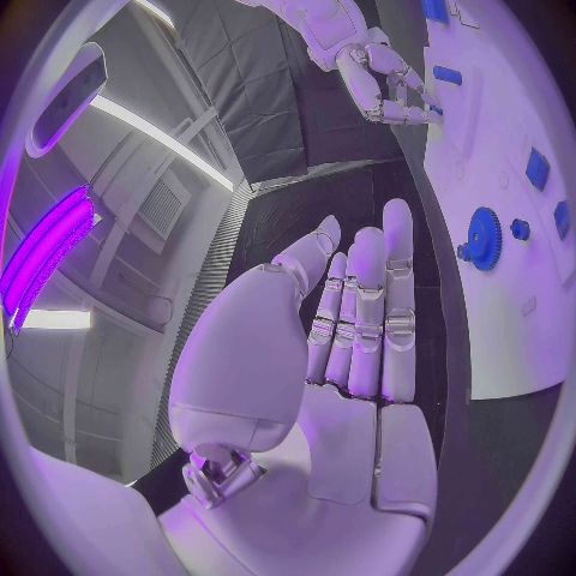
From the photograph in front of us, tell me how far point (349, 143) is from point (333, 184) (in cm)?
32.0

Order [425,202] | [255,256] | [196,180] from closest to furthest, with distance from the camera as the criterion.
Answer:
[425,202] < [255,256] < [196,180]

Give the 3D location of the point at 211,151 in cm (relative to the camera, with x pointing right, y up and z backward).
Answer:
(-113.9, 160.0, -188.0)

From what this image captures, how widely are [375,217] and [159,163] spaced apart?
1.933 m

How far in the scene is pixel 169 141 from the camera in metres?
0.934

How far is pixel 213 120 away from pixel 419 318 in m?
2.937

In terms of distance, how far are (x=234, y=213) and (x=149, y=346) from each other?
1.373m

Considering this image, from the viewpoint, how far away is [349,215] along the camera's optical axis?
0.937 meters

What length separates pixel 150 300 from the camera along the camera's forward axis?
4.042 ft

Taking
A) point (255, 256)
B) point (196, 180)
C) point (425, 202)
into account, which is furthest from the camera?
point (196, 180)

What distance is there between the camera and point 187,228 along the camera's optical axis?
156.2cm

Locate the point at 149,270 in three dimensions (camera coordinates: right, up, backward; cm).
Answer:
(-136.9, 15.4, -123.2)

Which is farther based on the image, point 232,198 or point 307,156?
point 232,198

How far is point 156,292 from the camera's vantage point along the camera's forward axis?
127.1 centimetres

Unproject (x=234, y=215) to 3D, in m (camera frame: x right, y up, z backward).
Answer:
(-0.590, 0.630, -1.589)

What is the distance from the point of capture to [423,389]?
0.465 metres

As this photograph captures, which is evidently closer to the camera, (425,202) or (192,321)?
(425,202)

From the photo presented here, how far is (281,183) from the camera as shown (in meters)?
1.441

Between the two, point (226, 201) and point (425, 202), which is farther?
point (226, 201)

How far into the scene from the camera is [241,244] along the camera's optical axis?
1294mm

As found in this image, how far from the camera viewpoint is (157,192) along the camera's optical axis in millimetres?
1250

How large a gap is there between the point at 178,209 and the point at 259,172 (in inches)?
38.38

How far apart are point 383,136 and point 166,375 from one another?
241.3cm
